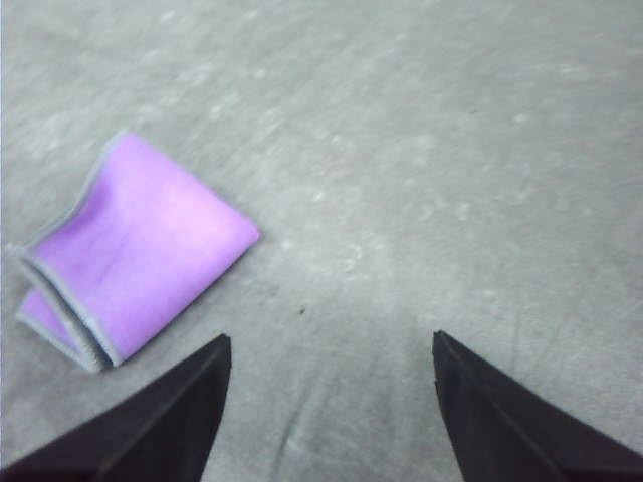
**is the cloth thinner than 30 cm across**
Yes.

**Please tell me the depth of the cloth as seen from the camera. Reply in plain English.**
31.5 cm, roughly.

